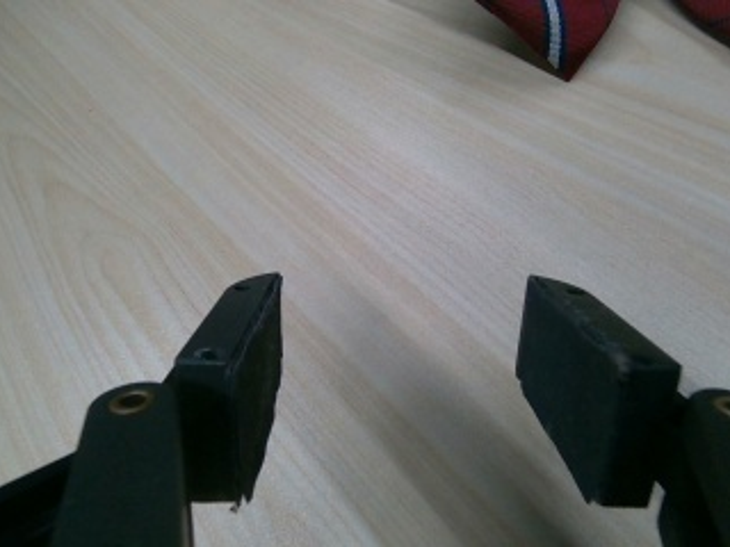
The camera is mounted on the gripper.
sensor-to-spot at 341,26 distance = 19.6 cm
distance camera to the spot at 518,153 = 15.2 cm
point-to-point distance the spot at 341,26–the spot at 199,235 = 10.1 cm
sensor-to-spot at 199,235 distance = 16.7 cm
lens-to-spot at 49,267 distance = 17.7 cm
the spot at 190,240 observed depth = 16.7 cm
